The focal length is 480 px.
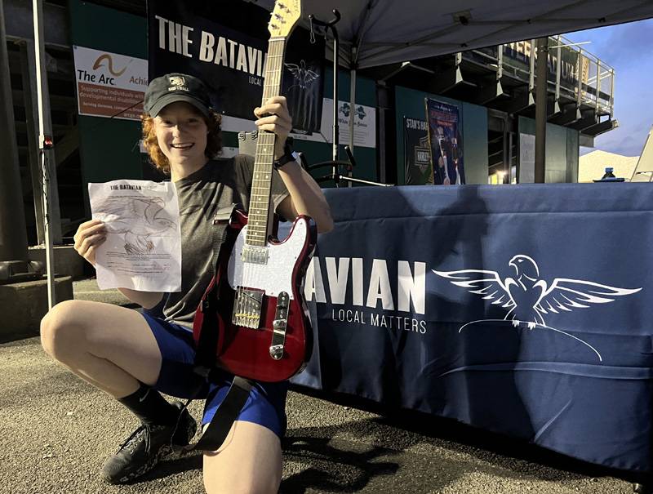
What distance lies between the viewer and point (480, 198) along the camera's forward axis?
5.59 feet

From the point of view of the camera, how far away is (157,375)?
1473 millimetres

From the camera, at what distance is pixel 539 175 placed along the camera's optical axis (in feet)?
27.0

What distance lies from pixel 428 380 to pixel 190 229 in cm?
106

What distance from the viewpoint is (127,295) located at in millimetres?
1646

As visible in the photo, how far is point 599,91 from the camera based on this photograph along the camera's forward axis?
1961 cm

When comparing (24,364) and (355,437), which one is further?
(24,364)

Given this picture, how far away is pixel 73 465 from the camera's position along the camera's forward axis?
1766mm

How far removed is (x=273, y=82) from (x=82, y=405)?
1859 millimetres

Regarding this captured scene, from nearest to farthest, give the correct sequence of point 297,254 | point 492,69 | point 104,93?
point 297,254, point 104,93, point 492,69

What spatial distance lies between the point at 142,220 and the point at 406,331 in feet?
3.53

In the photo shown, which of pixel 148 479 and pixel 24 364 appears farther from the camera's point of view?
pixel 24 364

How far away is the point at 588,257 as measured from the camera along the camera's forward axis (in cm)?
151

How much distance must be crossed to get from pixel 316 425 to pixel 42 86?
311 centimetres

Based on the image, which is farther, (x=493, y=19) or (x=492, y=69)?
(x=492, y=69)

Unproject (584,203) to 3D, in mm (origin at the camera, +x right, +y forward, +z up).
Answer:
(816, 1512, 137)

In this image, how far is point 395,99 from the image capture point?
1127cm

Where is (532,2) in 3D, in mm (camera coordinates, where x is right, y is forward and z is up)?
(1752, 4055, 2081)

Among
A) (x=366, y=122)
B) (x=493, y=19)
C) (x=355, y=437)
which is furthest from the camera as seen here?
(x=366, y=122)

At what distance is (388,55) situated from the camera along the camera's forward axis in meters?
5.11

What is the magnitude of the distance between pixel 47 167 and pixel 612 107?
23976 mm

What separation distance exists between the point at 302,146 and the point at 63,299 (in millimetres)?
6096

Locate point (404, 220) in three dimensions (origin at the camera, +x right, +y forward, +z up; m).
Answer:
(0.31, 1.88, 0.11)
